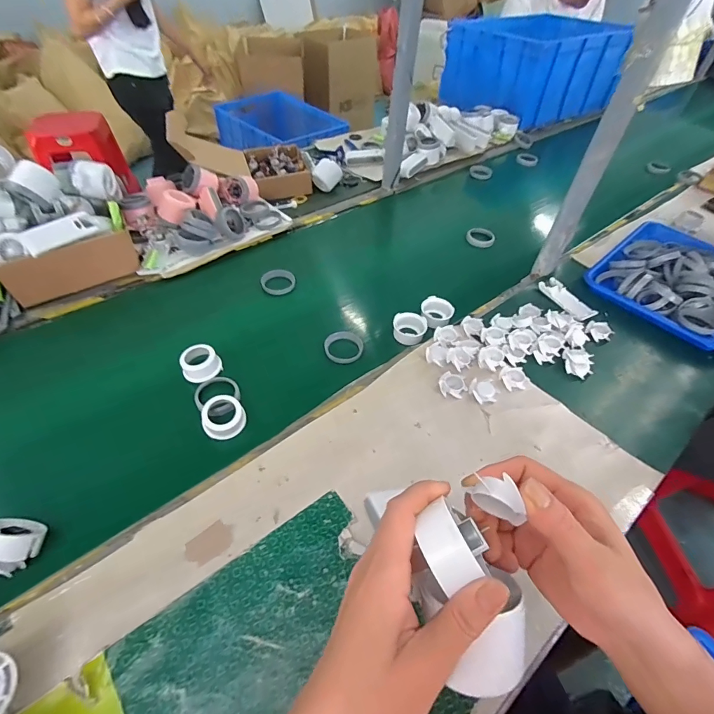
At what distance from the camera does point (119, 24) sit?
1.356 m

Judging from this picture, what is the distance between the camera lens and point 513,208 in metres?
1.217

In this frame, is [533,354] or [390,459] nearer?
[390,459]

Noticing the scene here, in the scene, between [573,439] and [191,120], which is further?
[191,120]

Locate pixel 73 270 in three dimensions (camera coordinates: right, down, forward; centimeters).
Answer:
(-45.8, -14.0, 64.8)

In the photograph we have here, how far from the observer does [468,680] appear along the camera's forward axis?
0.218 m

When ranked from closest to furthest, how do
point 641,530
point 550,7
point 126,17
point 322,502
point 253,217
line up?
point 322,502, point 253,217, point 641,530, point 126,17, point 550,7

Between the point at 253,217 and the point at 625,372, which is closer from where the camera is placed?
the point at 625,372

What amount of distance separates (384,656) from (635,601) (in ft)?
0.468

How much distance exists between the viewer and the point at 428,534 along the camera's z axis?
0.714 ft

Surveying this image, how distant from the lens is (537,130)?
1.251 metres

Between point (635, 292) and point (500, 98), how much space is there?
89.8 cm

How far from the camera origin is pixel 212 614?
0.378 m

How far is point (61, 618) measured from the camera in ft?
1.215

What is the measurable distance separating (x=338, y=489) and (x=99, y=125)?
2.215m

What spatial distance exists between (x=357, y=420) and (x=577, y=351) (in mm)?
361

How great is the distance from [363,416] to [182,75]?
2.647 metres

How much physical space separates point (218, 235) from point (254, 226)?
0.253ft

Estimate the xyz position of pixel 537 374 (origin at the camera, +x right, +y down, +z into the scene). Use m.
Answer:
(0.276, 0.027, 0.611)

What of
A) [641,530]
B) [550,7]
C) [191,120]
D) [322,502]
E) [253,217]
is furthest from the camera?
[191,120]

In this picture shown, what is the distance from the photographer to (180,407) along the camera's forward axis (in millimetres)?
633

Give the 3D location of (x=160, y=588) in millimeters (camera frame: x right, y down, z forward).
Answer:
(-192, 227, 393)

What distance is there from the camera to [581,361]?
0.608 meters
